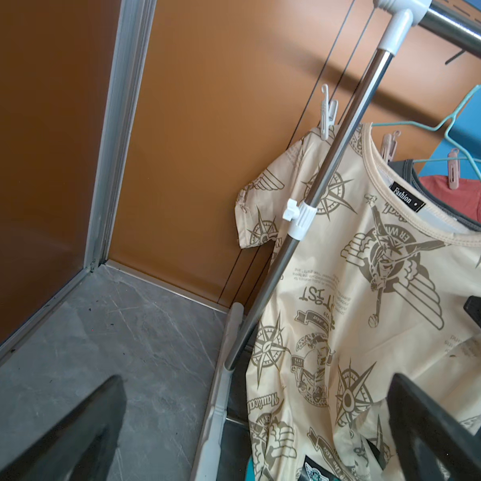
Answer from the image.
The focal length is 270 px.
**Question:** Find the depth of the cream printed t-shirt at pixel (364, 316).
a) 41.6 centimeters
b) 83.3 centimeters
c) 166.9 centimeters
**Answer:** a

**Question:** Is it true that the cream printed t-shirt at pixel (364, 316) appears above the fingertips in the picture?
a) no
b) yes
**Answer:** b

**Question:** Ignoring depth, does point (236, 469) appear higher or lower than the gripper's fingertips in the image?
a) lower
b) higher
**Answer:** a

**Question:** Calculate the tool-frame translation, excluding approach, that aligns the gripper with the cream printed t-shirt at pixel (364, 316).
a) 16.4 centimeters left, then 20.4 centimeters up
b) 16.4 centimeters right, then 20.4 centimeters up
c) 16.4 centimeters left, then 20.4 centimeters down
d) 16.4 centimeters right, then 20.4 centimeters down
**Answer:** d

